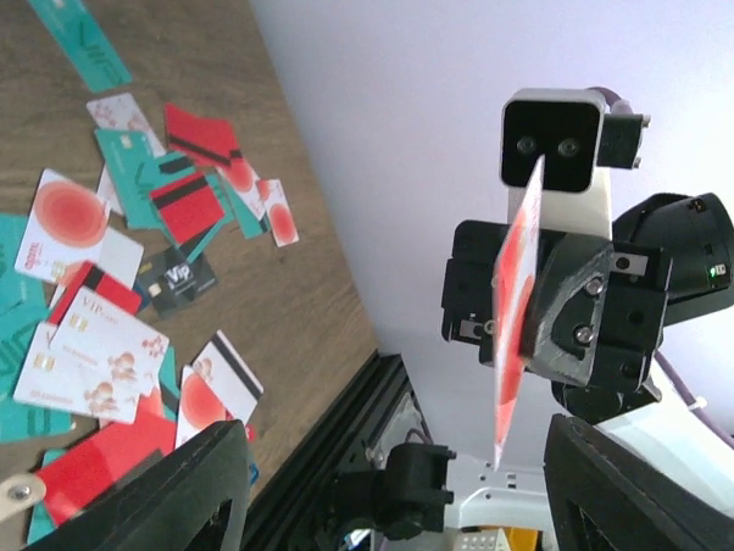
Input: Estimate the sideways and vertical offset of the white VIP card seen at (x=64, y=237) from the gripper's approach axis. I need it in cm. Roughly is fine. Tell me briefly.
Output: You'd move 25 cm to the left and 5 cm down.
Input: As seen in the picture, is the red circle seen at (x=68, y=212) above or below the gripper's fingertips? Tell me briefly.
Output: In the picture, the red circle seen at (x=68, y=212) is above the gripper's fingertips.
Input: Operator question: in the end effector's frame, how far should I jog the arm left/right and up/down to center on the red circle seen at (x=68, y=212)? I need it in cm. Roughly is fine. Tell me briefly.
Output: It's 25 cm to the left and 4 cm down.
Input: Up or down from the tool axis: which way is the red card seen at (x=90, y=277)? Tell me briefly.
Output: Move the gripper down.
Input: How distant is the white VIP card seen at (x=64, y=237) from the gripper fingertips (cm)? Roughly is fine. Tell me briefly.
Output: It's 37 cm.
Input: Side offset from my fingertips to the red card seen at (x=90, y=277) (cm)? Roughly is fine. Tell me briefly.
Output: 24 cm to the left, more or less.
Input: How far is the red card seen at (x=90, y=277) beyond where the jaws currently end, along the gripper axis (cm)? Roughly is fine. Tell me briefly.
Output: About 26 cm.
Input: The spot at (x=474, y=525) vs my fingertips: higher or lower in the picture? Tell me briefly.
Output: The spot at (x=474, y=525) is lower in the picture.
